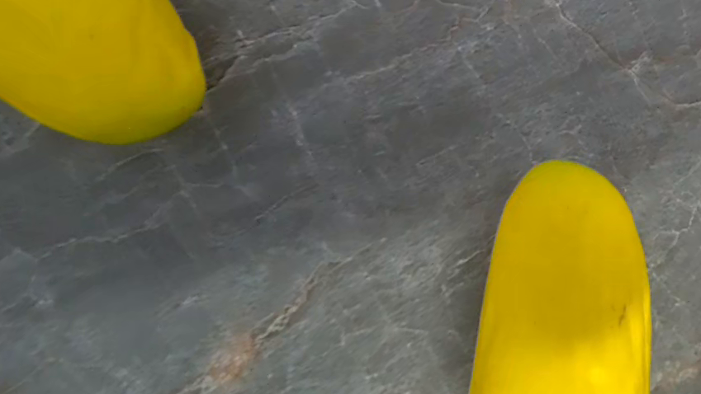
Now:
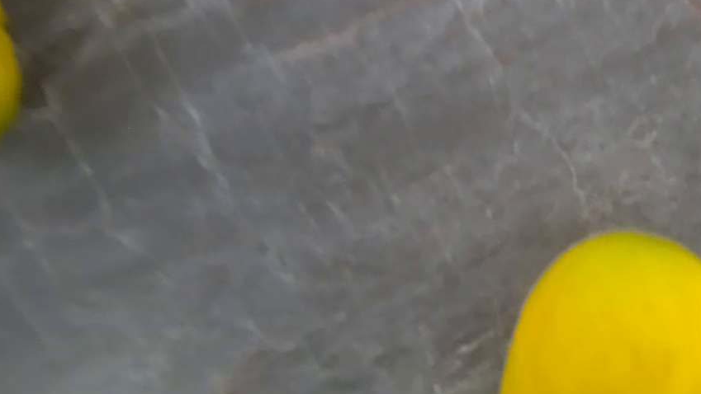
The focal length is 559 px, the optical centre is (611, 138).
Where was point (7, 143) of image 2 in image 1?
[175, 130]
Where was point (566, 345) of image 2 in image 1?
[530, 212]
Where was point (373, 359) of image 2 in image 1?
[402, 268]
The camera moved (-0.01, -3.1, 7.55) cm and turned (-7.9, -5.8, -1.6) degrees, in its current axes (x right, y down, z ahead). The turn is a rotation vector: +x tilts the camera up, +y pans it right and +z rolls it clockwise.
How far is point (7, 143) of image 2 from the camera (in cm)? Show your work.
In image 1: (175, 130)
Lens distortion: small
With the camera's turn undone = (175, 130) rotated by (7.9, 5.8, 1.6) degrees = (256, 45)
Shift in x = 256 − 7 = 249 px
Pixels from centre = 256 − 611 = -355 px
Depth = (focal length × move right − pixels from centre × move ahead) ÷ shift = (559 × (-0.01) − (-355) × 7.55) ÷ 249 = (-5.59 − (-2680.25)) ÷ 249 = 2674.66 ÷ 249 = 10.7 cm
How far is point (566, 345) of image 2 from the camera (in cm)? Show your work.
In image 1: (530, 212)
Lens distortion: small, but non-square pixels can throw off triangulation
Depth by eye ≈ 8.1 cm
